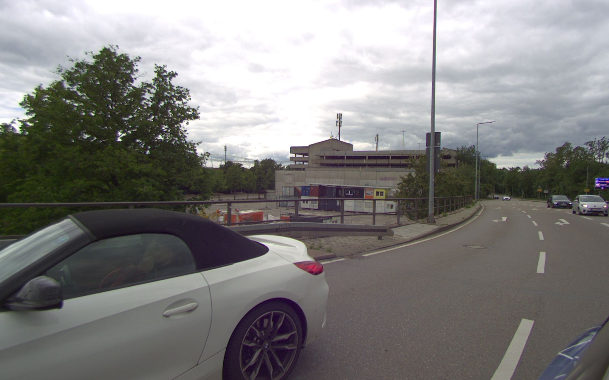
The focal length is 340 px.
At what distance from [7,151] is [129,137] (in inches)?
319

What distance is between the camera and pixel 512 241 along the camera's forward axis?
10.4m

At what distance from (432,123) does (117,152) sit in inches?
558

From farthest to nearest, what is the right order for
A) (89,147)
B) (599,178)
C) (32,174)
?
1. (599,178)
2. (32,174)
3. (89,147)

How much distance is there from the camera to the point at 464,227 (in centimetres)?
1449

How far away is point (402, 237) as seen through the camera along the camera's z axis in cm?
1057

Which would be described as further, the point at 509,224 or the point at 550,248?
the point at 509,224

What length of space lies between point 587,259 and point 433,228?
554 centimetres

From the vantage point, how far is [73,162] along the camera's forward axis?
13.8 metres

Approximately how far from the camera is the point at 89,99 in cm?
1512

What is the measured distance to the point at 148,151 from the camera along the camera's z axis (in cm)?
1849

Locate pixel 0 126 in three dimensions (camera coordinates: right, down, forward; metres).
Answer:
(-17.70, -3.57, 19.25)

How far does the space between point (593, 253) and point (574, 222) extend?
1117 cm

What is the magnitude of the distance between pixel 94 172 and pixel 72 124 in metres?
2.28

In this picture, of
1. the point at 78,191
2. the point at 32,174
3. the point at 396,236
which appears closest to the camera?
the point at 396,236

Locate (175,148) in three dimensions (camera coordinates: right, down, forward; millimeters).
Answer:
(-7118, -2203, 18396)

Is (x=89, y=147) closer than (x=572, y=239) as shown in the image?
No

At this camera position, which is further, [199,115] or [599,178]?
[599,178]

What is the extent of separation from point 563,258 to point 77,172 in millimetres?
17385

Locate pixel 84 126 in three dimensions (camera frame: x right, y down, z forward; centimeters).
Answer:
(-947, -263, 1432)

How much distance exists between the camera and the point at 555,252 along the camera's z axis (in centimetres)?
854

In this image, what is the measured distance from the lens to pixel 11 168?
1925 centimetres

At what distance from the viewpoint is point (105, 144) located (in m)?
15.8
